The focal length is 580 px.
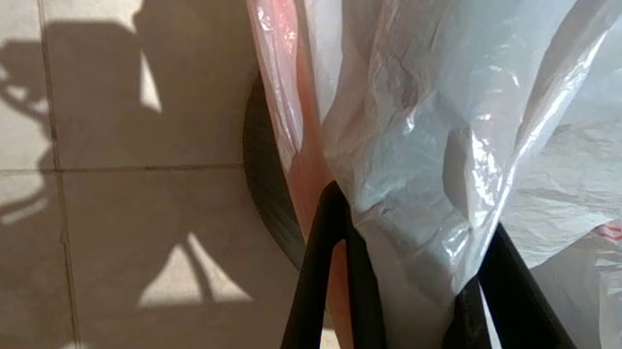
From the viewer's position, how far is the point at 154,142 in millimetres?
375

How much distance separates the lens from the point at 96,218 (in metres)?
0.375

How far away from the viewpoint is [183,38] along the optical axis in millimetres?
369

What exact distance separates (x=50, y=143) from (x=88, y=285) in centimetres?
9.3

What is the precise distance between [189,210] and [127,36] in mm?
113

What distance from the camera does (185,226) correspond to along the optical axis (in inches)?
15.24

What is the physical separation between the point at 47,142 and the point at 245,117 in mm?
120

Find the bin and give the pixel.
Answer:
(265,172)

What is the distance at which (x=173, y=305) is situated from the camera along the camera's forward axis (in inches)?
15.53

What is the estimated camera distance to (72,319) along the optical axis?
38.3cm

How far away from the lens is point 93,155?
369 millimetres

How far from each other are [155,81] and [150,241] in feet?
0.336

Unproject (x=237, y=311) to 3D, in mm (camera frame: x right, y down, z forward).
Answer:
(-51, 96, 404)

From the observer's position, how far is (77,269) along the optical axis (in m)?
0.378

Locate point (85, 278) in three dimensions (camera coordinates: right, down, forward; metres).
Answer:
(-0.145, 0.068, 0.379)
